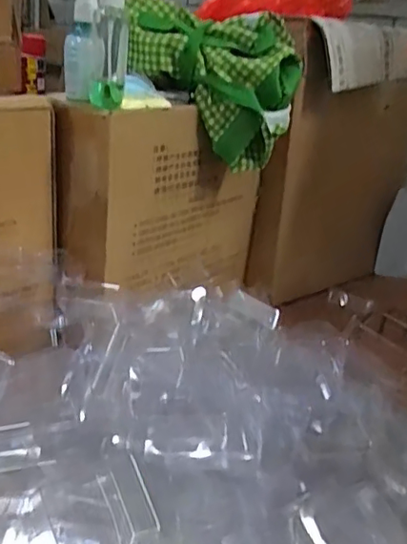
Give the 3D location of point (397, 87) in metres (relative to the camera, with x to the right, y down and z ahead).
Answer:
(0.294, -0.279, 0.875)

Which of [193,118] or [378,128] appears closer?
[193,118]

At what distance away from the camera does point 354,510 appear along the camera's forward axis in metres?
0.45

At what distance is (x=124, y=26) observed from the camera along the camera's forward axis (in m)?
0.56

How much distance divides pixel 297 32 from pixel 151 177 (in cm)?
27.4

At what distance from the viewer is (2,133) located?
0.53m

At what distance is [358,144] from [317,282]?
223 millimetres

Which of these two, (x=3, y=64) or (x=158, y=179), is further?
(x=3, y=64)

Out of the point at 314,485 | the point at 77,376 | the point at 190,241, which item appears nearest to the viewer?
the point at 314,485

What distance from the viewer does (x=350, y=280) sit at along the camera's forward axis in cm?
96.9

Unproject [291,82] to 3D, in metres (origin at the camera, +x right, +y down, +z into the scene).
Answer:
(0.095, -0.206, 0.625)

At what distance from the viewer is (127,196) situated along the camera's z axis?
595mm

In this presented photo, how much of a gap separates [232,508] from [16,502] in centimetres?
15.9

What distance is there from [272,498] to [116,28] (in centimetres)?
44.9

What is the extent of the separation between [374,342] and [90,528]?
17.00 inches

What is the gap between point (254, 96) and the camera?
621mm

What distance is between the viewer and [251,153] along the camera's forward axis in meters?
0.67

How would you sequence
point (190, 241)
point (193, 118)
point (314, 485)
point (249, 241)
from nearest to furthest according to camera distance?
point (314, 485)
point (193, 118)
point (190, 241)
point (249, 241)

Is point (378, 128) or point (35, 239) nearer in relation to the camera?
point (35, 239)

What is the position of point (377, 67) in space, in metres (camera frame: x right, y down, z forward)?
(0.235, -0.275, 0.778)

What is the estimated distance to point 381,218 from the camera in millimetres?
971

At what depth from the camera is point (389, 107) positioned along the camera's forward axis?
888mm

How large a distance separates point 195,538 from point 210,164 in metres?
0.42
